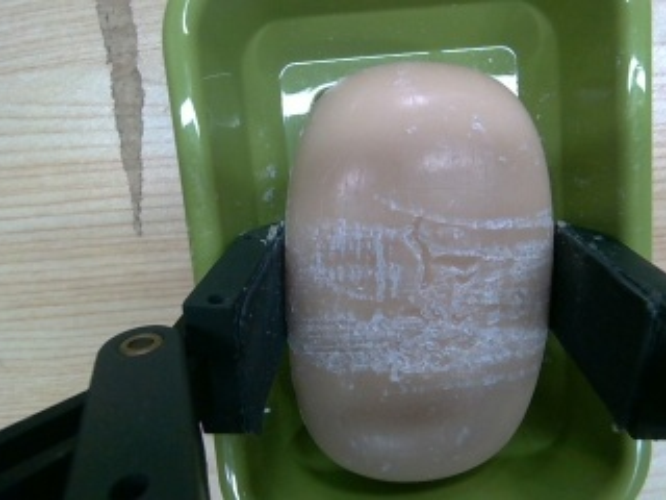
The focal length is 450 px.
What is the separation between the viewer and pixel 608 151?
8.7cm

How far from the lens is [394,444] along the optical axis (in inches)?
3.20

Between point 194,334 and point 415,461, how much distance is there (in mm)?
46

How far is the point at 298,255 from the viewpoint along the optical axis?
0.080 m

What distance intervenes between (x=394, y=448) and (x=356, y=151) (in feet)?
0.176

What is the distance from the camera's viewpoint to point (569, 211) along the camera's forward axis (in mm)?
92

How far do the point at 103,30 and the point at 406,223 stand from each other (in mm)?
103

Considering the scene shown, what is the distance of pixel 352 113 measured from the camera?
77 millimetres

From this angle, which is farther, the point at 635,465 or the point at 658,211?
the point at 658,211

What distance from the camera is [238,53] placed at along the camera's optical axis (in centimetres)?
10.2

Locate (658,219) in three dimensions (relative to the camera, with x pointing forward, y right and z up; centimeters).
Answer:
(11.7, 9.0, 0.8)

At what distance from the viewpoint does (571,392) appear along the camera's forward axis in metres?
0.095

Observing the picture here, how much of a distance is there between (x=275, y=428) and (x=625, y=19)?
0.107 meters

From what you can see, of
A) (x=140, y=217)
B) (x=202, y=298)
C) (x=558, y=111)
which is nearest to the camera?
(x=202, y=298)

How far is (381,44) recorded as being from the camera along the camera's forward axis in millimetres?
95

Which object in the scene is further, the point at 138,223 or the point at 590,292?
the point at 138,223

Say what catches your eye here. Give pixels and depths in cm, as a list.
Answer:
- pale pink soap bar (417,209): 7.3 cm
- green soap dish (600,94): 8.7 cm

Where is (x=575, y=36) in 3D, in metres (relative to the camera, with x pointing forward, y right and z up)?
(0.092, 0.052, 0.046)
